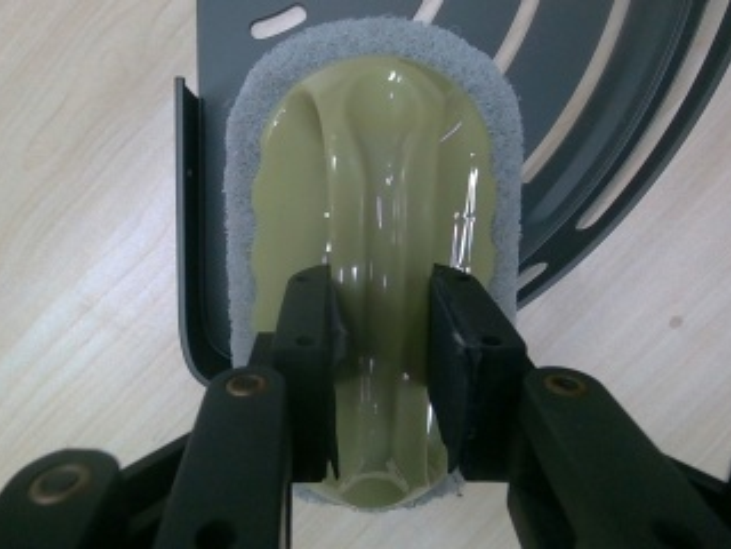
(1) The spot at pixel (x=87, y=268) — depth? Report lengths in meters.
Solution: Around 0.22 meters.
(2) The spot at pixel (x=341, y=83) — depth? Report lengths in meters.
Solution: Around 0.09 meters.
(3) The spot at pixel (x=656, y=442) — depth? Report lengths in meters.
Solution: Around 0.27 meters.
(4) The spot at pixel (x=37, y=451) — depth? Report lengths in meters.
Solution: Around 0.22 meters.
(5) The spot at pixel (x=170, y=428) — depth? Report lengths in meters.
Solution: Around 0.23 meters.
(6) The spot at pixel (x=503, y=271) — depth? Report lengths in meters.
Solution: Around 0.12 meters.
